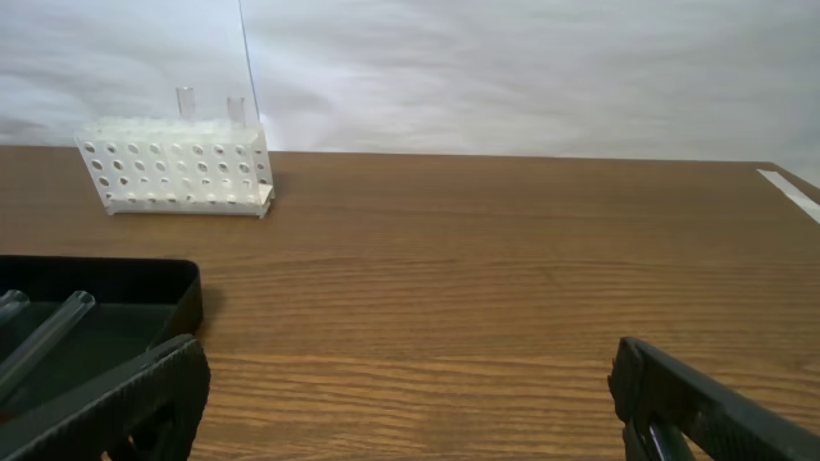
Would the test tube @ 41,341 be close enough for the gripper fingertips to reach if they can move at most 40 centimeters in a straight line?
Yes.
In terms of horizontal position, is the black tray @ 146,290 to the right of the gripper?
No.
